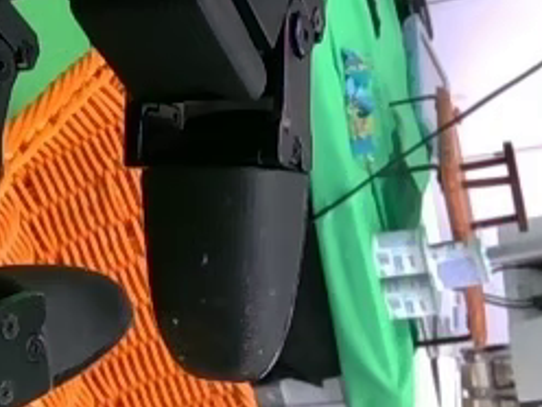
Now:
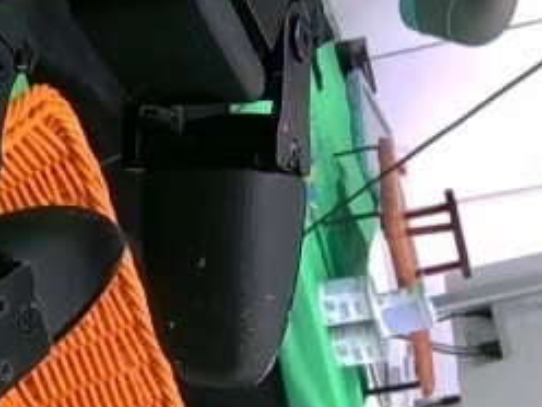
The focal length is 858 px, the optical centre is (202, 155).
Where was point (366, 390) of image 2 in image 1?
[416, 342]
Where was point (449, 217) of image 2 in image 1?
[506, 170]
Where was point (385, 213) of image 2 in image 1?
[442, 165]
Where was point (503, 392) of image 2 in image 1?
out of view
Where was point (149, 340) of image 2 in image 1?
hidden
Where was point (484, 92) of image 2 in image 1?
out of view
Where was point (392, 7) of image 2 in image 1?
out of view
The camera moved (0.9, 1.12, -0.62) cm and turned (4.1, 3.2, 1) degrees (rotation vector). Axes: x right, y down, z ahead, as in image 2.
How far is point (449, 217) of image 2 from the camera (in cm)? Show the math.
In image 1: (506, 170)
Lens distortion: small
With the camera's turn undone = (506, 170) rotated by (-4.1, -3.2, -1) degrees = (455, 226)
Disparity in y = 226 - 217 = 9 px, too small to triangulate
Depth ≈ 124.5 cm
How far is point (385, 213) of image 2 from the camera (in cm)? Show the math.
In image 1: (442, 165)
Lens distortion: small
With the camera's turn undone = (442, 165) rotated by (-4.1, -3.2, -1) degrees = (392, 222)
Disparity in y = 222 - 213 = 9 px, too small to triangulate
Depth ≈ 106.5 cm
